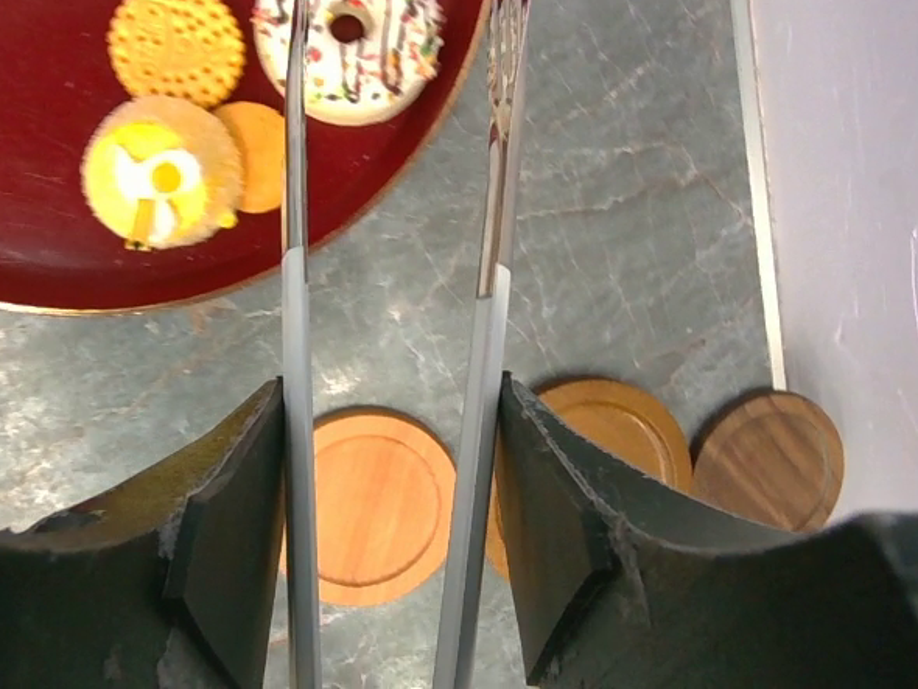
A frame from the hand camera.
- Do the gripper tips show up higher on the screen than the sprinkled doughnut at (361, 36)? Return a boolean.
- false
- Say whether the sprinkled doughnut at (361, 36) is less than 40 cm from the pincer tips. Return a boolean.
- true
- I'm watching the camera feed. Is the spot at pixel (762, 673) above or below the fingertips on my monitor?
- below
